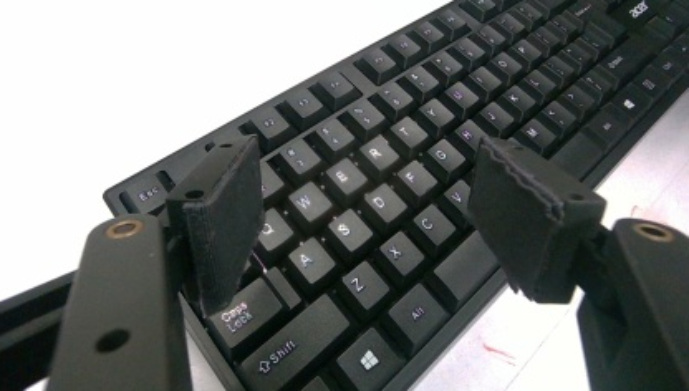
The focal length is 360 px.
Going by depth from the camera, is pixel (x=539, y=110) the nearer one relative to the letter keys located at (x=348, y=224)?
=> No.
Going by depth from the camera, is pixel (x=284, y=217) the nearer one relative to pixel (x=305, y=362)?
=> No.
Going by depth from the camera, is pixel (x=91, y=133) the nearer one relative to pixel (x=433, y=370)?
=> No.
Tell me how far it is between pixel (x=418, y=174) and the letter keys located at (x=348, y=224). Answer in centimeters.
=> 3.8 centimetres.
